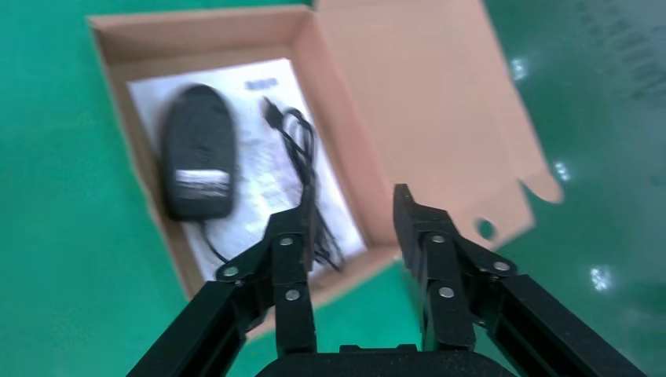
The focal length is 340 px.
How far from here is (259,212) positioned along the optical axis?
30.2 centimetres

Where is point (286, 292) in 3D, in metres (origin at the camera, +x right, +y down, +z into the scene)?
(-0.014, 0.028, 0.095)

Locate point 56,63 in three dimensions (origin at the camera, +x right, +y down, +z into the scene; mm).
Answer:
(-209, -97, 255)

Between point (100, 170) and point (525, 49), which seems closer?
point (100, 170)

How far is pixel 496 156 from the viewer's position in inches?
15.04

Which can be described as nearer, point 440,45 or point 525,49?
point 440,45

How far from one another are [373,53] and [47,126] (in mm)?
273

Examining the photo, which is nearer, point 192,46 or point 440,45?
point 192,46

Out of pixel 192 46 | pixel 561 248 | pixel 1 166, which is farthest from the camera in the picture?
pixel 561 248

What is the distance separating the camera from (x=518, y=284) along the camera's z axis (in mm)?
95

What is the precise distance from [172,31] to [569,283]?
0.61m

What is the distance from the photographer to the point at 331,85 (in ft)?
1.06

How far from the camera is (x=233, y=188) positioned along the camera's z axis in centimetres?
27.5

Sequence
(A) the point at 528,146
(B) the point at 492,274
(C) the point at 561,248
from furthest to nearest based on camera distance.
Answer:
(C) the point at 561,248
(A) the point at 528,146
(B) the point at 492,274

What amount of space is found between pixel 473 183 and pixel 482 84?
122 millimetres

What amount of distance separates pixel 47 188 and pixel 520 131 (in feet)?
1.52

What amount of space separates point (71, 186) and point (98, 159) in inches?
1.05

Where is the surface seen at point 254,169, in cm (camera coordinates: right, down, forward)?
(-7.2, -2.1, 30.8)

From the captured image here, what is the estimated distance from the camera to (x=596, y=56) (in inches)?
24.49

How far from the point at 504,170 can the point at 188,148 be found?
327 millimetres

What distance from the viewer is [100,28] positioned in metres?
0.23

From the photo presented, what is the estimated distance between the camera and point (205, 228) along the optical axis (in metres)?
0.28

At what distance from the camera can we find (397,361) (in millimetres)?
68
